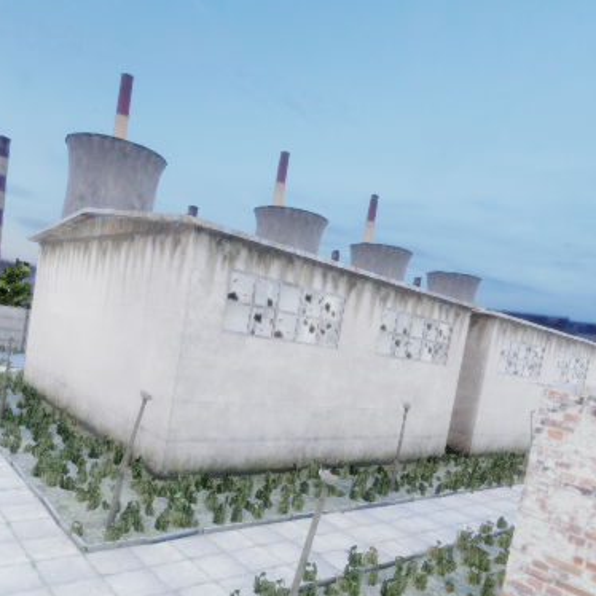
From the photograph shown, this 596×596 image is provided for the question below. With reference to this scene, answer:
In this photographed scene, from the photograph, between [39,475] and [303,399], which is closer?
[39,475]

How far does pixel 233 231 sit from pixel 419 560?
10.8 metres

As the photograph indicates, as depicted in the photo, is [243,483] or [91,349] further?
[91,349]

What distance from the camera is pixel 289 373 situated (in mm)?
18513

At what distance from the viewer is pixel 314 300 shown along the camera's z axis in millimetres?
34786

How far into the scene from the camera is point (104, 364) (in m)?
19.4

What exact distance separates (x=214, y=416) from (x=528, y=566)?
33.2 feet

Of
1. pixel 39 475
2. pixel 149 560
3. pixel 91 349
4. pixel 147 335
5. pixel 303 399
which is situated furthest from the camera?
pixel 91 349

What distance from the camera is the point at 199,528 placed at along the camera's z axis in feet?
39.7

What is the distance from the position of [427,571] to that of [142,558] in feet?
22.2

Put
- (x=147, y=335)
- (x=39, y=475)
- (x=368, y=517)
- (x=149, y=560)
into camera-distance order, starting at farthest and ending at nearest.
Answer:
(x=147, y=335)
(x=368, y=517)
(x=39, y=475)
(x=149, y=560)

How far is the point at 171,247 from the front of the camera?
659 inches

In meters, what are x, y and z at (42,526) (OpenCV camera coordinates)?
(-5.81, 5.19, 10.62)

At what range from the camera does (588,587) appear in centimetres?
853

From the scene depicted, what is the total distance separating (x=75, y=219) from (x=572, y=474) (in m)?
21.1

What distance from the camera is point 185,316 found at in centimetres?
1550

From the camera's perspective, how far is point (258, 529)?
41.5 ft

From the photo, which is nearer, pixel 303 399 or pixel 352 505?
pixel 352 505

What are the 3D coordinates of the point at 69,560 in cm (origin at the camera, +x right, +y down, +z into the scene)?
(-462, 529, 938)

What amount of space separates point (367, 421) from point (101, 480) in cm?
1167

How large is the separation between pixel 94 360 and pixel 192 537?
10851 millimetres

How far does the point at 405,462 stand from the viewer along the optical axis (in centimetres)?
2389

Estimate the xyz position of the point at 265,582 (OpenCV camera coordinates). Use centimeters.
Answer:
(-63, 546, 908)
